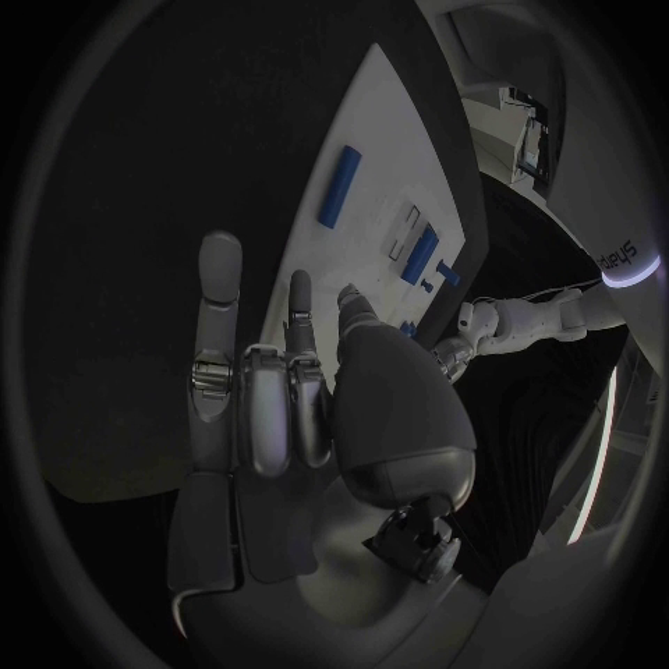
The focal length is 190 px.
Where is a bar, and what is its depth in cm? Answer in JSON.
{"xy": [342, 187], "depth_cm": 11.9}
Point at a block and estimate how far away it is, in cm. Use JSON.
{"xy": [423, 251], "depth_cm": 20.7}
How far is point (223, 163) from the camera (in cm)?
8.5
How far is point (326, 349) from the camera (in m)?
0.228
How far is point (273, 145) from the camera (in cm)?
9.4
